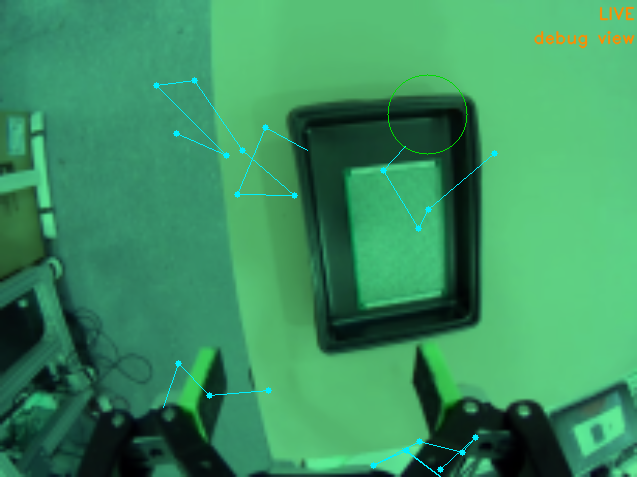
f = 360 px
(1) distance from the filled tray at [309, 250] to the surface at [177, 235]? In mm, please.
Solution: 1039
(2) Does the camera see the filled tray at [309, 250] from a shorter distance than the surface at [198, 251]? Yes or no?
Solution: yes
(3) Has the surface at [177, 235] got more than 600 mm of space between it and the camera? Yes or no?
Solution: yes
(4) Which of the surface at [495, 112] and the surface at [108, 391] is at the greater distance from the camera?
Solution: surface at [108, 391]
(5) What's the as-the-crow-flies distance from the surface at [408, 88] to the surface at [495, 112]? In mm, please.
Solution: 81
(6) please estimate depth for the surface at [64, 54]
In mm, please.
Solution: 960
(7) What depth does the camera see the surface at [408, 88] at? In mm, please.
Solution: 259
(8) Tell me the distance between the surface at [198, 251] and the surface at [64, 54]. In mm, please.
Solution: 944
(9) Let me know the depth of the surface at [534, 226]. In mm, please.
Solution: 297
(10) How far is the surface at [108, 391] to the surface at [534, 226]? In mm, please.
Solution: 1725
